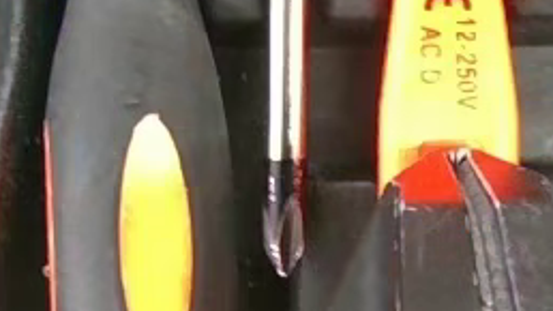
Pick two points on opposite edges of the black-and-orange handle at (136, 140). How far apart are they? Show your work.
Real size ≈ 2.1 cm
Endpoints: (48, 144), (228, 137)
Size in the image = sqrt((228 - 48)^2 + (144 - 137)^2) = 180 px
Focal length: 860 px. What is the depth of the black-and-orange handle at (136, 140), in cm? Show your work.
Distance = focal length * real size / size in the image = 860 * 2.1 / 180 = 10.0 cm
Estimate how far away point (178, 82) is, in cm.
10.3
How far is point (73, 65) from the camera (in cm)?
10.2
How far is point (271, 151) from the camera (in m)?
0.109
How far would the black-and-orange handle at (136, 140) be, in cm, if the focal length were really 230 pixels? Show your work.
Distance = focal length * real size / size in the image = 230 * 2.1 / 180 = 2.7 cm
